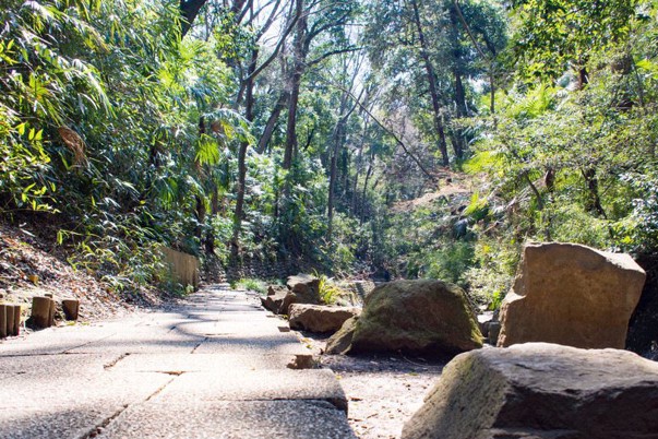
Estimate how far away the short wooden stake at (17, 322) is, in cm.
342.2
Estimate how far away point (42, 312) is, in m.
3.783
